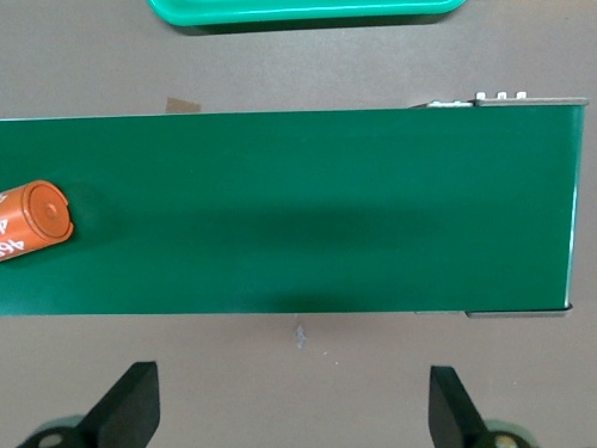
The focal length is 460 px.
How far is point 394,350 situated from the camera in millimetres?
428

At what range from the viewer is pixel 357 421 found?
1.471ft

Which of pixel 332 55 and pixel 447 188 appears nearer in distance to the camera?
pixel 447 188

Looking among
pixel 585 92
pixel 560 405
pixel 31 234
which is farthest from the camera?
pixel 560 405

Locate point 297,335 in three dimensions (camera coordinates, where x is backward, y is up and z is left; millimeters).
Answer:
(-433, -103, 0)

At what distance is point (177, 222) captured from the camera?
0.343 metres

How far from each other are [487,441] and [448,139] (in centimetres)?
24.3

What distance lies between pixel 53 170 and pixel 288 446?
1.080 feet

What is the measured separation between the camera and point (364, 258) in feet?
1.103

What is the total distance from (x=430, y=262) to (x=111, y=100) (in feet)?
0.971

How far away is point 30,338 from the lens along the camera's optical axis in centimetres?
45.8

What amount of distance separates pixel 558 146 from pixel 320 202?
172 mm

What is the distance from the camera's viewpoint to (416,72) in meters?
0.371

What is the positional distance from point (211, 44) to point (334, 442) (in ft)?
1.263

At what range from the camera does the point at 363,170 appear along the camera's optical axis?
1.058 ft

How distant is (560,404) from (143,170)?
0.425 meters

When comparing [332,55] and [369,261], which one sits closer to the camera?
[369,261]

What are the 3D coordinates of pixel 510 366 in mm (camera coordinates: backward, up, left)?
(-421, -133, -198)

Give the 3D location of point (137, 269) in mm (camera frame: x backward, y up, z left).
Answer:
(-353, -34, 119)

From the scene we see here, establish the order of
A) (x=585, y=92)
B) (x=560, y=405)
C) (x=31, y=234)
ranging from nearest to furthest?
(x=31, y=234), (x=585, y=92), (x=560, y=405)

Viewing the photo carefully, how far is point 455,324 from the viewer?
417mm

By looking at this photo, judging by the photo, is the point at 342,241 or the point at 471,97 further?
the point at 471,97

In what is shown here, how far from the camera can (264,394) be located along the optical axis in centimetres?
45.0
